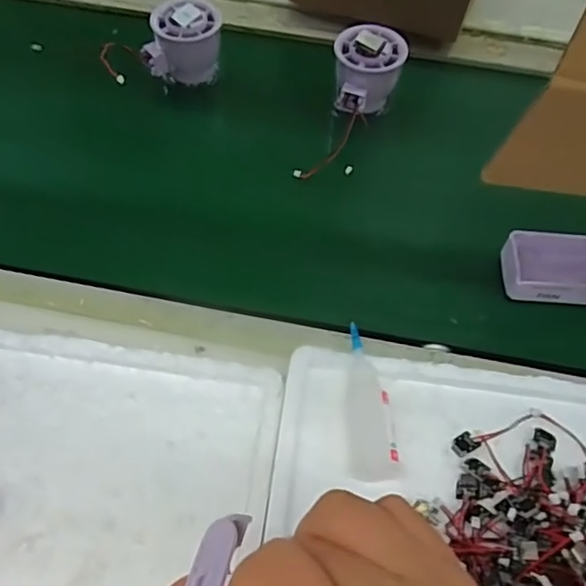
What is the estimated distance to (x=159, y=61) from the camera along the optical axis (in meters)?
0.490

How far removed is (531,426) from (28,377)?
29.1 centimetres

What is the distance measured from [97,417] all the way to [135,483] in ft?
0.143

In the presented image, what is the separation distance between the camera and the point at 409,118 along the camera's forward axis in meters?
0.566

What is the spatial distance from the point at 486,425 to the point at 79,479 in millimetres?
226

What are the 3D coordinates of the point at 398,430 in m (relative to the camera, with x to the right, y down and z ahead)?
(0.061, 0.079, 0.337)

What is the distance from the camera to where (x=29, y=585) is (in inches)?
11.31

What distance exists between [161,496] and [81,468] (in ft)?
0.151

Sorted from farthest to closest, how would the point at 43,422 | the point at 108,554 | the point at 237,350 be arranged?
the point at 237,350
the point at 43,422
the point at 108,554

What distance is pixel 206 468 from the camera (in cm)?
32.4

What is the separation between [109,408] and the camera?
0.333 m

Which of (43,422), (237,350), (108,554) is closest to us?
(108,554)

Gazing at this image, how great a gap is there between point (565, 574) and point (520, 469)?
5.9 cm

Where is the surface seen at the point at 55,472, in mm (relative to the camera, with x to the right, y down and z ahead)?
(-128, 96, 316)

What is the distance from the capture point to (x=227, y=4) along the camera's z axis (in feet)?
1.826

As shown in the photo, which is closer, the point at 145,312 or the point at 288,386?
the point at 288,386

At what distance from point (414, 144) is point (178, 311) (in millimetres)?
310

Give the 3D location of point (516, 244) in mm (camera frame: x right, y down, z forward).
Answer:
(155, -34, 406)

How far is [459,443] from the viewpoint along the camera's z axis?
32.6 centimetres

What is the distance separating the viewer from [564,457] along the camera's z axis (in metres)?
0.324

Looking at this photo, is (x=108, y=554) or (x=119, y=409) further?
(x=119, y=409)

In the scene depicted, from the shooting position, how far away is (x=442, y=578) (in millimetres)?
173

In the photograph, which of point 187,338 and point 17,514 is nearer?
point 17,514
